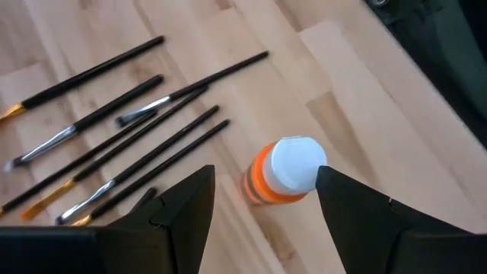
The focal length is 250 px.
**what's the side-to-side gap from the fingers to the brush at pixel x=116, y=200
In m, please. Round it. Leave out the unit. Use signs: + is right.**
-0.11

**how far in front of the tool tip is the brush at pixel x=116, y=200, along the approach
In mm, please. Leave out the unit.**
63

